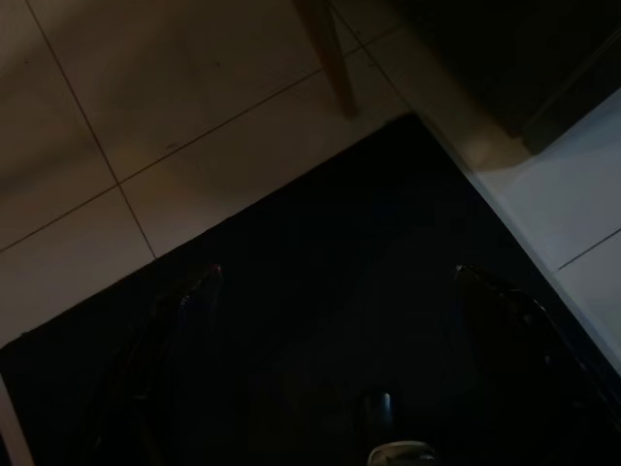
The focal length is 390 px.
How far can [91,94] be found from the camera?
0.755 meters

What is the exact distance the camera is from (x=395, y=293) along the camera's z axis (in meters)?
0.602

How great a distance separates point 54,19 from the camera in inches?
31.02

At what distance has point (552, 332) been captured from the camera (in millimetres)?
76

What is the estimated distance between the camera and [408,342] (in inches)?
22.90

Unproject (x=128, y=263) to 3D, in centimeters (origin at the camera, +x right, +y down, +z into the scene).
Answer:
(-30.9, 5.1, 65.9)

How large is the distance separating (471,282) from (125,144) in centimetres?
75.3

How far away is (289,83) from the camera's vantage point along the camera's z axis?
717 mm

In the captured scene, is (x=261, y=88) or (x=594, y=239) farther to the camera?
(x=261, y=88)

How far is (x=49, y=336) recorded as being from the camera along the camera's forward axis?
63.1cm

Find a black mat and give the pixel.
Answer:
[320, 320]

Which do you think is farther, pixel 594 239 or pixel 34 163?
pixel 34 163

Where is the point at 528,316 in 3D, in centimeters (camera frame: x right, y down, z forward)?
(4.5, 1.7, 8.0)

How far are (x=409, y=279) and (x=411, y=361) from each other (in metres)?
0.123

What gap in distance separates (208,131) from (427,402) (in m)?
0.578

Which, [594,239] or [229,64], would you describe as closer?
[594,239]

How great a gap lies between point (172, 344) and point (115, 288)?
0.647 m

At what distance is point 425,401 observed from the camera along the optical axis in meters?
0.557
